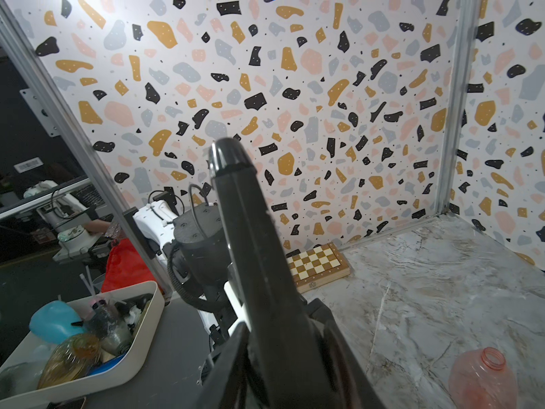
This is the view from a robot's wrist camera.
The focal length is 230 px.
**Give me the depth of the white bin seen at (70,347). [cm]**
56.4 cm

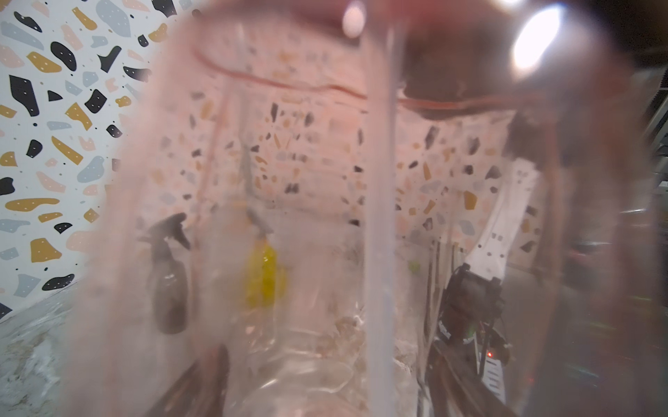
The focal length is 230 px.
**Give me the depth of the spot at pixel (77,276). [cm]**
51.9 cm

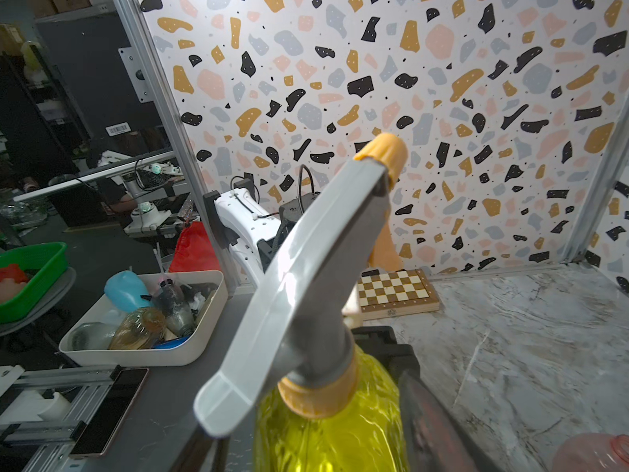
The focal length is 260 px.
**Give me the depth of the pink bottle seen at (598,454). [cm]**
33.6 cm

